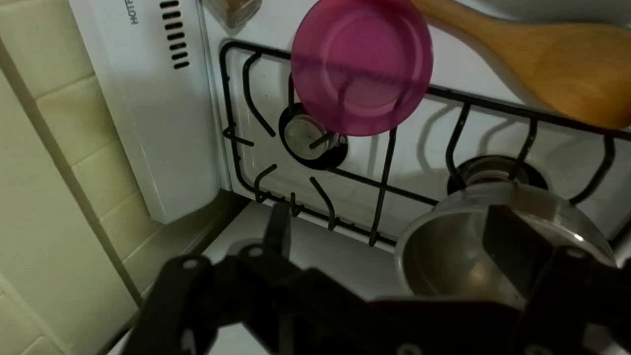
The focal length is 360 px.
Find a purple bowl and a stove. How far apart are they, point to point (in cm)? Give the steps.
Purple bowl: at (365, 69), depth: about 35.7 cm
Stove: at (389, 212), depth: about 45.7 cm
Offset across the image: about 15.6 cm
Depth offset = 45.7 - 35.7 = 10.0 cm
Total distance = sqrt(offset across the image^2 + depth offset^2) = sqrt(15.6^2 + 10.0^2) = 18.5 cm
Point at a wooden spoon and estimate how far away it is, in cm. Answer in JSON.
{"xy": [542, 54], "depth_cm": 27.2}
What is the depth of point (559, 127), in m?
0.31
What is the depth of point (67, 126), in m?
0.40
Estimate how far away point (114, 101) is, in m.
0.41
